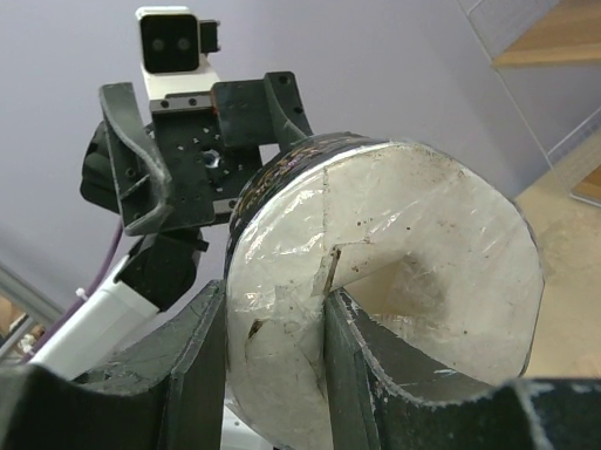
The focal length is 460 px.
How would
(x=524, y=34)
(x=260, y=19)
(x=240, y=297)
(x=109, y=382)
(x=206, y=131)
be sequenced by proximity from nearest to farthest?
(x=109, y=382)
(x=240, y=297)
(x=206, y=131)
(x=524, y=34)
(x=260, y=19)

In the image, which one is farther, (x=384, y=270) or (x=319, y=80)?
(x=319, y=80)

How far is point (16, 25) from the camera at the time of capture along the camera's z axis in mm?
618

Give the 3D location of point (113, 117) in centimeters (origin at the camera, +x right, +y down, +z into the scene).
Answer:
(-11.8, -6.7, 28.5)

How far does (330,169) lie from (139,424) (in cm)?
8.1

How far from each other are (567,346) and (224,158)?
44.7 cm

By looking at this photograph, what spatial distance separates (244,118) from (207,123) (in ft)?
0.096

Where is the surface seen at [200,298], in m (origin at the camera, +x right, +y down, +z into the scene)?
(-0.027, 0.020, 0.124)

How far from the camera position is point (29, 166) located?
2.236ft

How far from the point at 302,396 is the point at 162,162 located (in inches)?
6.25

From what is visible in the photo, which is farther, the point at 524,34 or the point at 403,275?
the point at 524,34

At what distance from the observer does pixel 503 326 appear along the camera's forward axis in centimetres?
13.7

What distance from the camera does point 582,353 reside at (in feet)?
1.679

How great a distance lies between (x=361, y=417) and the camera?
0.077 m

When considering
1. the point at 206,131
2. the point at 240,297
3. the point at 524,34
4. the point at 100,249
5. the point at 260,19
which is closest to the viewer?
the point at 240,297

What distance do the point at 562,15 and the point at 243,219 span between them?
1.906ft

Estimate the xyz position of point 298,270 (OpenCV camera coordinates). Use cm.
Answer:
(-0.1, 1.2, 12.3)

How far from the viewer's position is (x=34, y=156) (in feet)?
2.223

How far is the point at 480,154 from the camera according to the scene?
2.558ft

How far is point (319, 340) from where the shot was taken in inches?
5.02

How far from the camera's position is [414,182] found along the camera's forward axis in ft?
0.415

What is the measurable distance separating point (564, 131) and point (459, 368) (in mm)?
784

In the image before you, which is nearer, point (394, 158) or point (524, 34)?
point (394, 158)
